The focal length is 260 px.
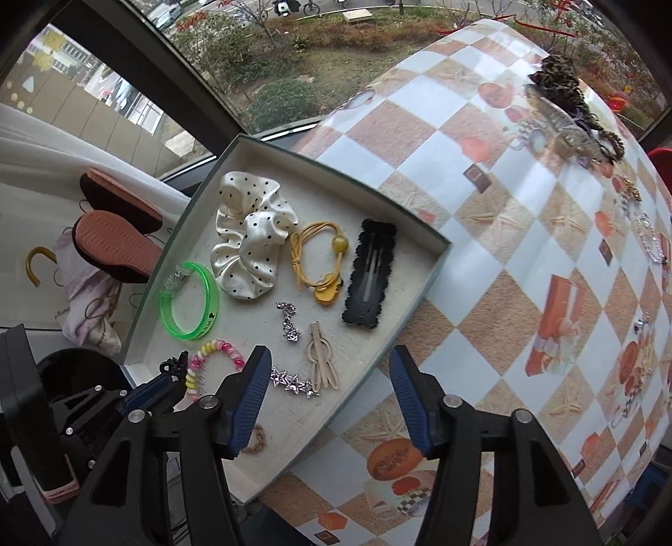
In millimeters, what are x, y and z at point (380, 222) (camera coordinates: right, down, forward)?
(39, -49, 188)

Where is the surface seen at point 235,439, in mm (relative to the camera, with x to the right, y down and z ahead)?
(-29, 47, 66)

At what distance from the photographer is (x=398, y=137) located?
0.676 ft

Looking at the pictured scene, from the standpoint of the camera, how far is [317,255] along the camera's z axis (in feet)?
0.679

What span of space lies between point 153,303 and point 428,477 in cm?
32.2

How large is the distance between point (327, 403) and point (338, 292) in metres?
0.090

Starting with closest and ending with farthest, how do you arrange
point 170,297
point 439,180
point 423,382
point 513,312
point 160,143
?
point 423,382 < point 513,312 < point 439,180 < point 170,297 < point 160,143

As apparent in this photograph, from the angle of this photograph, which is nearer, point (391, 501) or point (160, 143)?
point (391, 501)

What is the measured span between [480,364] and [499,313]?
45 mm

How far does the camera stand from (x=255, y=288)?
0.201 m

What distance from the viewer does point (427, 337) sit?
19.0 centimetres

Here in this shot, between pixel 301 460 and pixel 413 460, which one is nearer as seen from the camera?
pixel 413 460

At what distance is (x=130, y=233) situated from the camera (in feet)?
1.216

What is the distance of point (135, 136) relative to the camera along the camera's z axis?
2.079 m

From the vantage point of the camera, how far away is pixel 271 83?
1.359 metres

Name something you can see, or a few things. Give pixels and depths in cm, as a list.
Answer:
- shallow white tray (336, 190): 20.2 cm
- checked tablecloth (503, 251): 18.1 cm
- star clip (294, 382): 20.0 cm

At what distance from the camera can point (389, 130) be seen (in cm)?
20.8

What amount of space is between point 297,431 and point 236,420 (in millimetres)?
152
